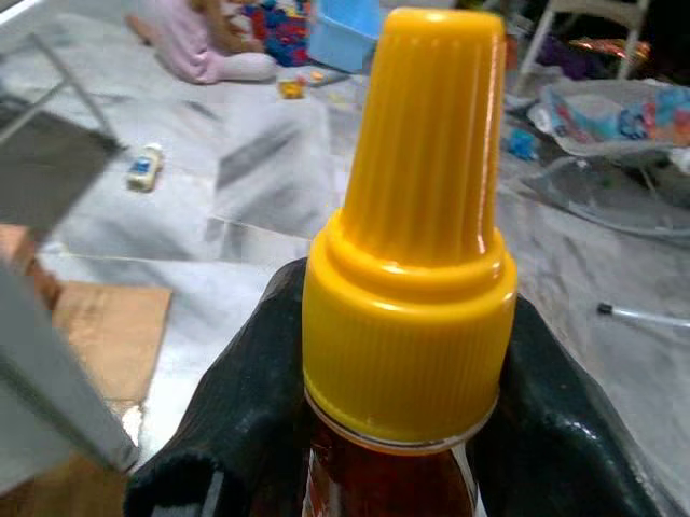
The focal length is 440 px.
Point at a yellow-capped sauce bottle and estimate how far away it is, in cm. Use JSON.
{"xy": [410, 248], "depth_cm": 5.6}
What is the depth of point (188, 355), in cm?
84.8
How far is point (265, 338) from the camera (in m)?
0.065
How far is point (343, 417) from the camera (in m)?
0.060
